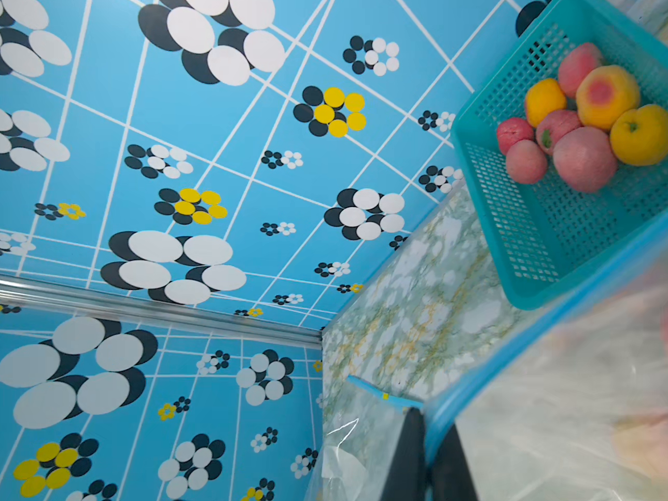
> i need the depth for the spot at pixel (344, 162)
Looks like 65.7 centimetres.
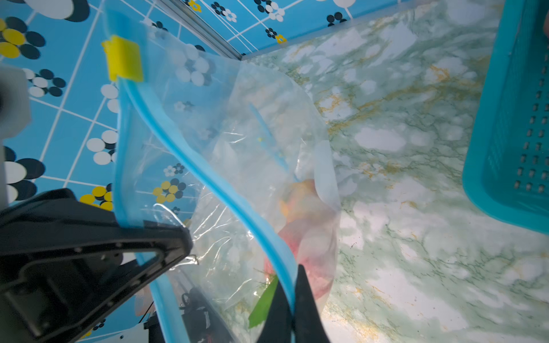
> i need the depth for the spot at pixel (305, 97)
Looks like 44.6 centimetres.
